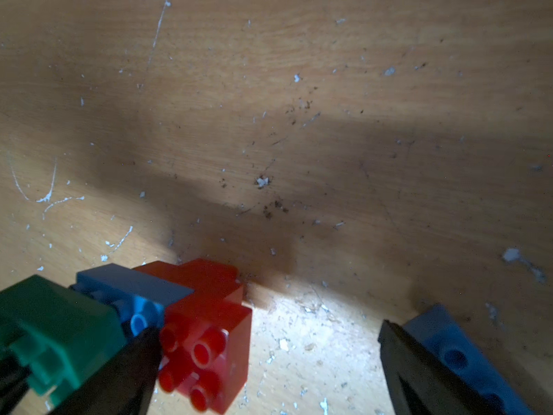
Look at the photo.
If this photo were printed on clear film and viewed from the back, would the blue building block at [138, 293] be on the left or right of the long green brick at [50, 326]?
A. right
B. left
B

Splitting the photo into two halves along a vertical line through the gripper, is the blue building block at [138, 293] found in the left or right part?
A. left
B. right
A

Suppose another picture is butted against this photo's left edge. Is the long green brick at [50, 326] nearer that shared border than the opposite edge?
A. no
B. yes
B

